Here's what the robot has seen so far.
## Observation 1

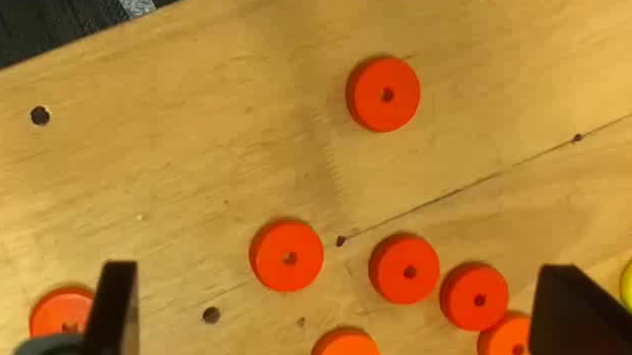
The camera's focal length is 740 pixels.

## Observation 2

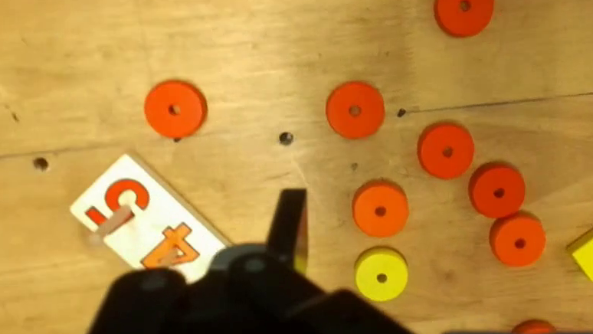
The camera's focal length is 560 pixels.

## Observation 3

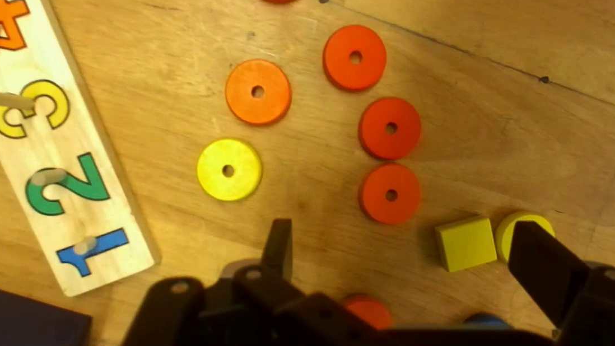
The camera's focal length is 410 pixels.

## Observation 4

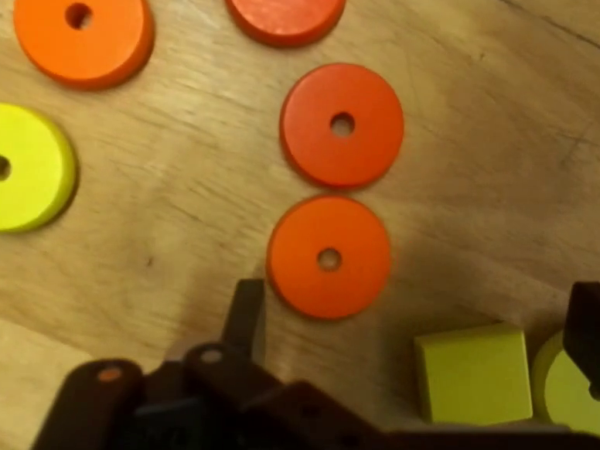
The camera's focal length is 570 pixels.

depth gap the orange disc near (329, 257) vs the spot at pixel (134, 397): 6.6 centimetres
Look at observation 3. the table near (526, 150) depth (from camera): 25.3 centimetres
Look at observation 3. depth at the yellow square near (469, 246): 24.3 centimetres
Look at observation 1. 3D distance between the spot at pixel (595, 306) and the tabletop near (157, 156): 24.2 centimetres
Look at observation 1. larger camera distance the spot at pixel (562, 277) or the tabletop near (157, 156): the tabletop near (157, 156)
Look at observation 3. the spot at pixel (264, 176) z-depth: 24.8 centimetres
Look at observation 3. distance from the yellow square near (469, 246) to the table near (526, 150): 7.2 centimetres
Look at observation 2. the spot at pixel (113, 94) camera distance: 36.8 centimetres
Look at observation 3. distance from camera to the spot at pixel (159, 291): 10.7 centimetres
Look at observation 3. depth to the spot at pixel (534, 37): 24.6 centimetres
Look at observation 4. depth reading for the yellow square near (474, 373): 16.5 centimetres
